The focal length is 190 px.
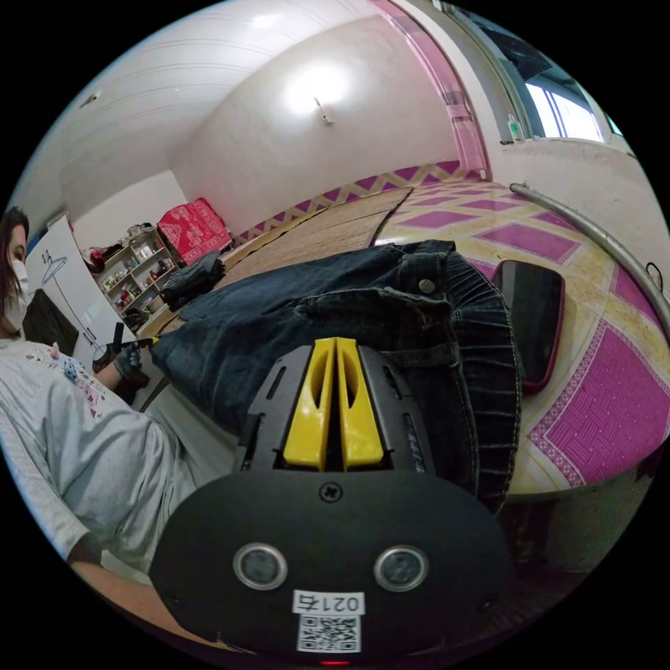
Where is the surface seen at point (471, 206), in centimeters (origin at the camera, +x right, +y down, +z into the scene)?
(52.1, -51.5, 55.0)

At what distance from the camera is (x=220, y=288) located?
2.692 feet

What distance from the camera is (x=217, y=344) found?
0.305 metres

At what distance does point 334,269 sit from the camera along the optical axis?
0.410 meters

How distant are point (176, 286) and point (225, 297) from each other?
663 millimetres

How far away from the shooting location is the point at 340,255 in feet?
1.499

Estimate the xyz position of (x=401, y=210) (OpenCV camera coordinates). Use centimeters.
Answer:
(29.6, -59.1, 76.4)

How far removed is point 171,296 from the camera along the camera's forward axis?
93.2 cm

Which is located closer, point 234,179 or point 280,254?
point 280,254

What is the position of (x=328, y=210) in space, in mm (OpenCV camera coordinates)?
(-105, -1452, 1949)

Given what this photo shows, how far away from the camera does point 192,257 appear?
2.619 m

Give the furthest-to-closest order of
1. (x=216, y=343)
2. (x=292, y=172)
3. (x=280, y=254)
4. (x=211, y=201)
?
(x=211, y=201) → (x=292, y=172) → (x=280, y=254) → (x=216, y=343)

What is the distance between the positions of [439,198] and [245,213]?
10.270 ft

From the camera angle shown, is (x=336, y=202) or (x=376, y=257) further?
(x=336, y=202)

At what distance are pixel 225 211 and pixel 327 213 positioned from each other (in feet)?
7.950

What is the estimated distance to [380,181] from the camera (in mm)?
1771

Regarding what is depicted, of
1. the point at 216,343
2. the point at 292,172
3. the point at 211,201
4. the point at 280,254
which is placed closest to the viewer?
the point at 216,343

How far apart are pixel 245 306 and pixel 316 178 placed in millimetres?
2472

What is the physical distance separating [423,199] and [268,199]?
2.514 metres

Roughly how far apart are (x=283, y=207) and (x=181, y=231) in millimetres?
1892

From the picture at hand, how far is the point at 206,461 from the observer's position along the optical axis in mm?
341

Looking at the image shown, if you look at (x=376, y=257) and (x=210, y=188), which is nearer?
(x=376, y=257)

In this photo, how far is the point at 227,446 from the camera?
0.364 m
